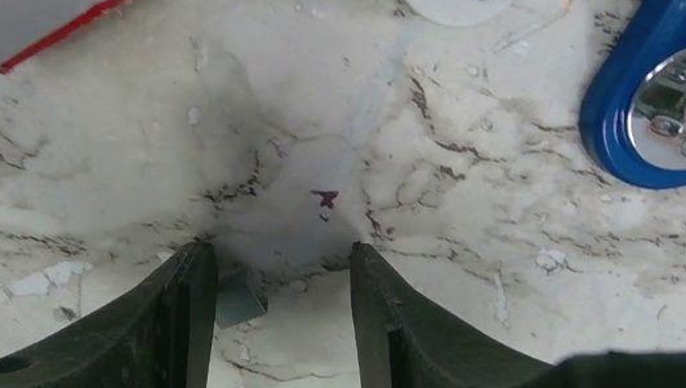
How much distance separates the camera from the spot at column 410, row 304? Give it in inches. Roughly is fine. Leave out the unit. 4
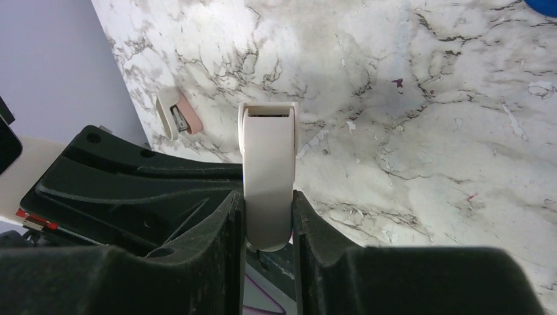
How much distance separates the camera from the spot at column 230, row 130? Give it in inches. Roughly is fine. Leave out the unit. 13
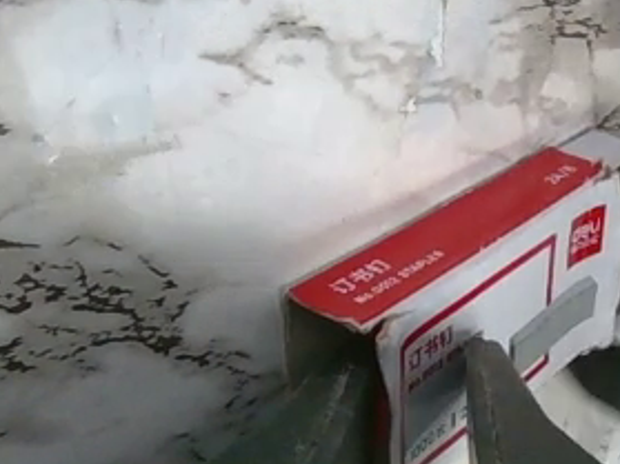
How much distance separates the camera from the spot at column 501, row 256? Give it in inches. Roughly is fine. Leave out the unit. 6
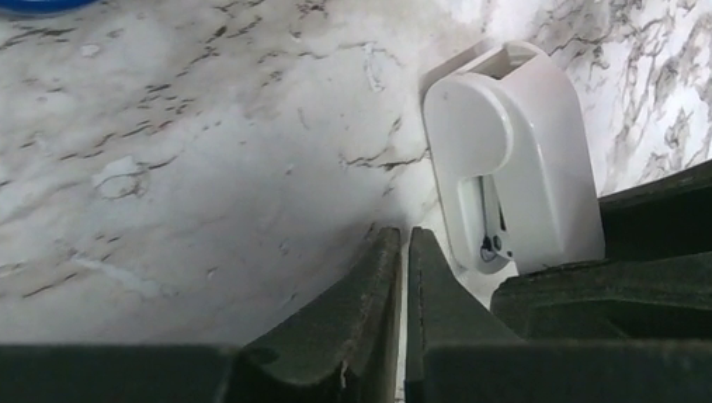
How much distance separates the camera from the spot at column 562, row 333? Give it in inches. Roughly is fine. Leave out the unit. 6
